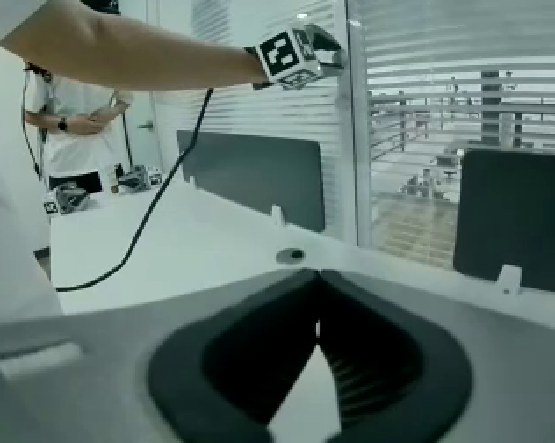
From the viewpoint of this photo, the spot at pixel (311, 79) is 38.4 centimetres away.
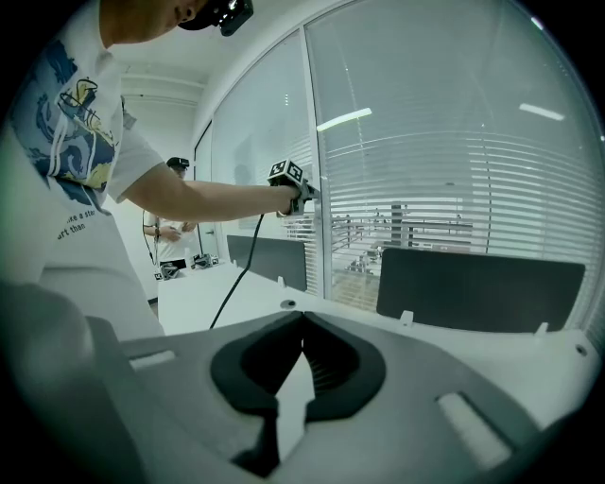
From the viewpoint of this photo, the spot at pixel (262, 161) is 71.3 centimetres away.
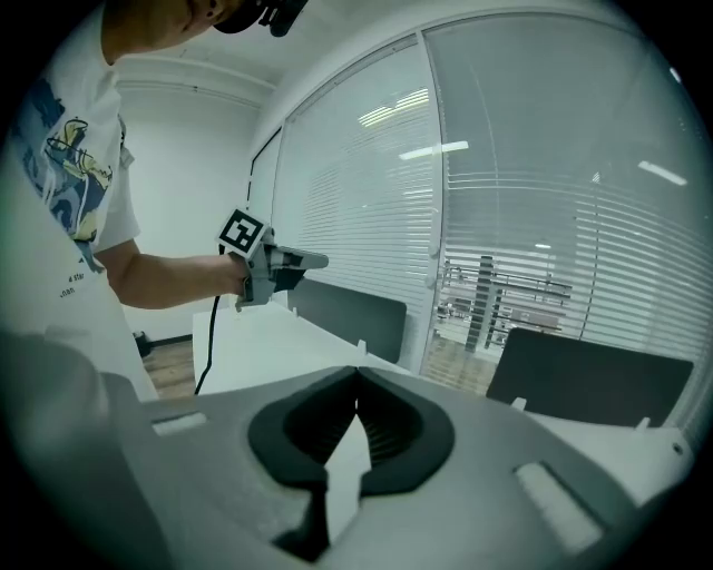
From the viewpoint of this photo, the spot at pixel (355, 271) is 68.6 centimetres away.
